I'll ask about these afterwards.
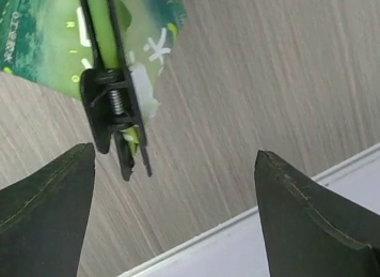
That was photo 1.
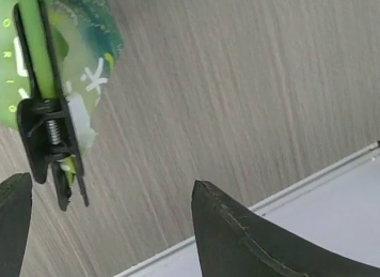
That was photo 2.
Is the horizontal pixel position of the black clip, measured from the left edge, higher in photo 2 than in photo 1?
no
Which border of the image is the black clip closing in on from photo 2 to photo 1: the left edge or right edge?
right edge
